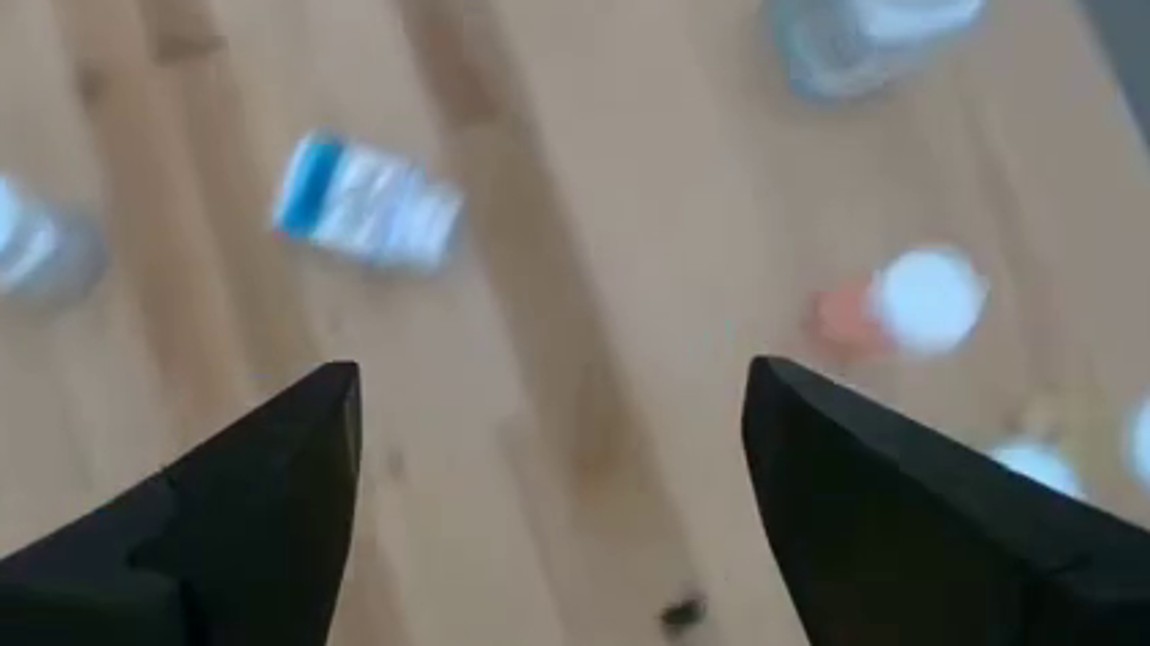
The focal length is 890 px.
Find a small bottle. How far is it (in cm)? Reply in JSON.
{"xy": [363, 205], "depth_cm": 41.5}
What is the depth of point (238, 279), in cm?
45.1
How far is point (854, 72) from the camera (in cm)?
26.8
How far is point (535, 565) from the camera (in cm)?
42.4
